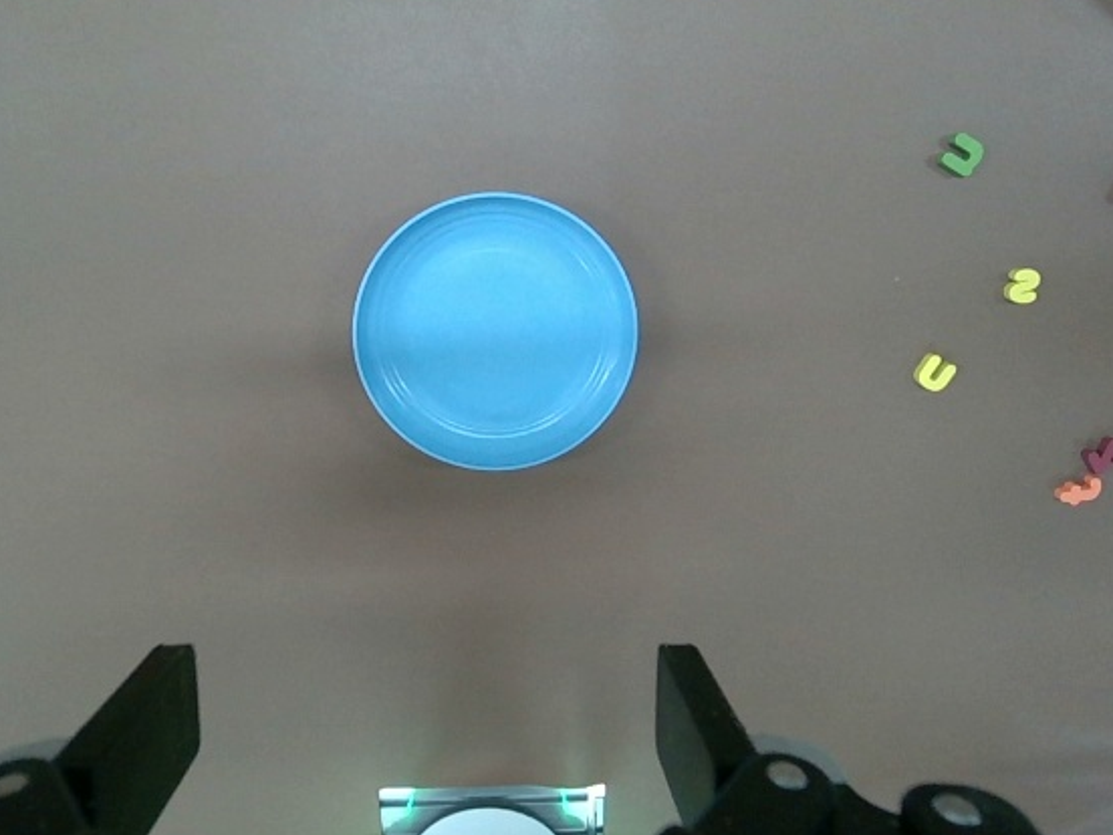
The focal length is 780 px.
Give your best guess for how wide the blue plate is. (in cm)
19.8
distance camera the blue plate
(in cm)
55.8
